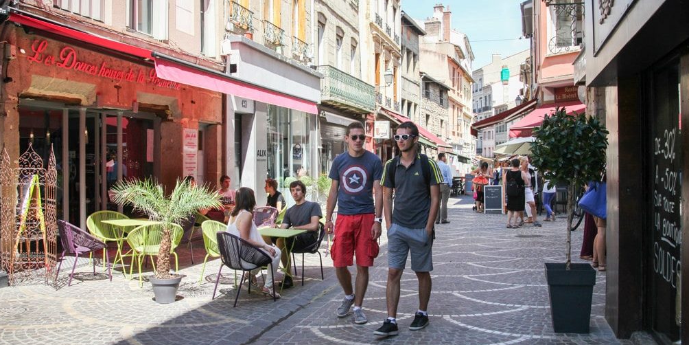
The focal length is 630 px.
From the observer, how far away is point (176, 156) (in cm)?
1232

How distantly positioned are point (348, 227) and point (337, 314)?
2.85ft

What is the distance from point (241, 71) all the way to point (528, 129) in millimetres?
8379

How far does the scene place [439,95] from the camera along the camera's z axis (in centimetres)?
4747

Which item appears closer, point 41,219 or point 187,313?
point 187,313

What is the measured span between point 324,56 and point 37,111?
12.5 meters

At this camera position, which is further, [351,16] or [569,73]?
[351,16]

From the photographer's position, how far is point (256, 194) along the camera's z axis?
15.8 metres

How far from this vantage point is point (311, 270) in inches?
357

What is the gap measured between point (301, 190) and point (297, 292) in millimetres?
1306

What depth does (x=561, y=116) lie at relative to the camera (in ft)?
18.4

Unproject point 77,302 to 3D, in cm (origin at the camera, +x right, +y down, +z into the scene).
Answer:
(-285, 138, 676)

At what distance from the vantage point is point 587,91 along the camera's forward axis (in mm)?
12771

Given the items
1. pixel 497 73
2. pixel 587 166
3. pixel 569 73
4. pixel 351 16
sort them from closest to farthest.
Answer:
pixel 587 166 < pixel 569 73 < pixel 351 16 < pixel 497 73

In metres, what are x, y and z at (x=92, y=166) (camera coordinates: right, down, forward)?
(-4.36, -0.10, 10.92)

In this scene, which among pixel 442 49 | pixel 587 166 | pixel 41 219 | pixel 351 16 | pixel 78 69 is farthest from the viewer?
pixel 442 49

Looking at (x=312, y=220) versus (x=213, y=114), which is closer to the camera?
(x=312, y=220)

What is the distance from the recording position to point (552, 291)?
5.34 m

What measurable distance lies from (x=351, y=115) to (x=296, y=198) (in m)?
17.4

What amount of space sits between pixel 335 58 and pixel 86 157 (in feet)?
42.8

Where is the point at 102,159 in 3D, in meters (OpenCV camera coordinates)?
(-4.27, -0.24, 11.14)

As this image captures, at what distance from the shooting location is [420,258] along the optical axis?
18.0 ft

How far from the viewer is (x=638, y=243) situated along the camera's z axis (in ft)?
16.7
